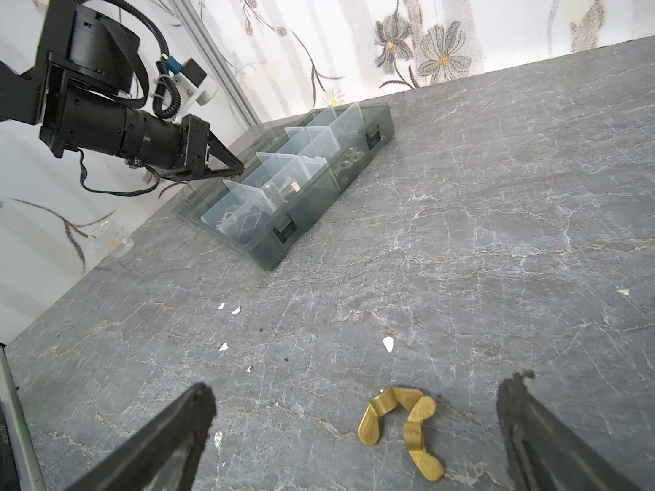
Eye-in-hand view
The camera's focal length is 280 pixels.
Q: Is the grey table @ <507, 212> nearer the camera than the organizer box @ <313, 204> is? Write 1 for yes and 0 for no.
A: 1
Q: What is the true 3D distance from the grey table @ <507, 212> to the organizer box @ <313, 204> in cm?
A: 22.7 cm.
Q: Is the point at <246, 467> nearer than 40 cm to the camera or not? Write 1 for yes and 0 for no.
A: 1
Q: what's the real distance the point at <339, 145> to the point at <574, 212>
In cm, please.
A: 30.5 cm.
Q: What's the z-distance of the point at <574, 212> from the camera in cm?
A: 23.0 cm.
